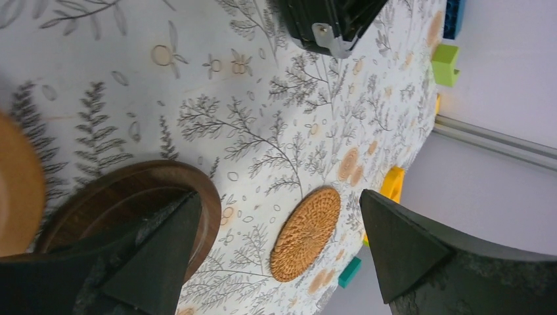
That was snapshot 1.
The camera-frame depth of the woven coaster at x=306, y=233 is 27.9 cm.
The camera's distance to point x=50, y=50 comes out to 9.0 cm.
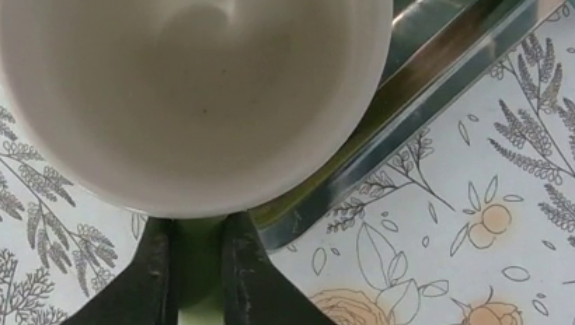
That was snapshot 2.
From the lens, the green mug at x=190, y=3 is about 15.3 cm away.
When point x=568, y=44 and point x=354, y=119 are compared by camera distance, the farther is point x=568, y=44.
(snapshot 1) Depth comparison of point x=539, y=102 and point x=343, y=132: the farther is point x=539, y=102.
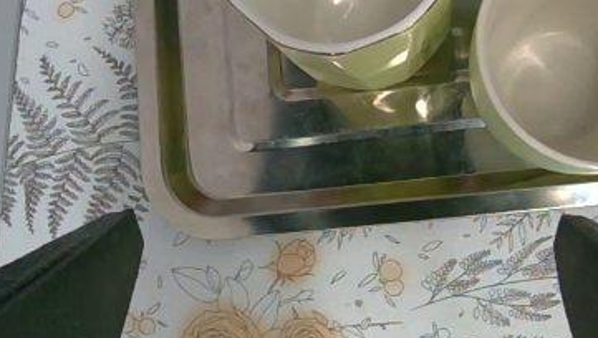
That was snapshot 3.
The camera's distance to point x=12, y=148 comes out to 37.2 cm.
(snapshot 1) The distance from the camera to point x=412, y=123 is 42.9 cm.
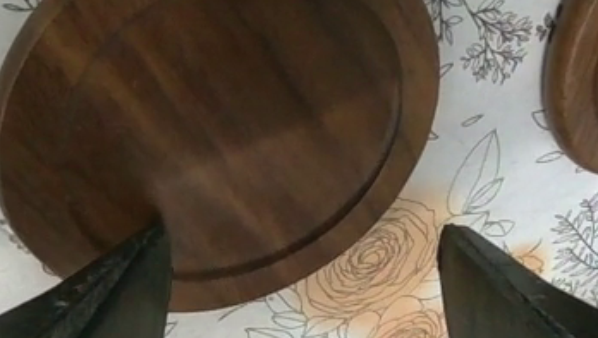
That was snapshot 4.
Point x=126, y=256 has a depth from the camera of 12.2 cm.
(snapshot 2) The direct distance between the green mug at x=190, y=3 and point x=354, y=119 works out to 6.0 cm.
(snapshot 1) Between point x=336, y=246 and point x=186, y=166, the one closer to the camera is point x=186, y=166.
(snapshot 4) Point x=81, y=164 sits 13.4 cm from the camera.
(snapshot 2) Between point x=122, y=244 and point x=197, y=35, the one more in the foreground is point x=197, y=35.
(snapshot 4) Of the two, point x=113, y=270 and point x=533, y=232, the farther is point x=533, y=232.
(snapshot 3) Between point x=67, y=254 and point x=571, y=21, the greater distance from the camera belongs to point x=571, y=21.
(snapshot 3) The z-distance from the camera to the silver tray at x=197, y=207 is 34.0 cm.
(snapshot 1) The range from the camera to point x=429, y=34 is 34.0 cm.
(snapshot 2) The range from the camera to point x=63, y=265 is 22.3 cm.
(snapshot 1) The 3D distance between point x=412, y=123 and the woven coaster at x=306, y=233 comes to 26.2 cm.
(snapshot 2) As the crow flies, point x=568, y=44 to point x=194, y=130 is 14.8 cm.
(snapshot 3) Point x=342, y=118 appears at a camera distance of 33.4 cm.
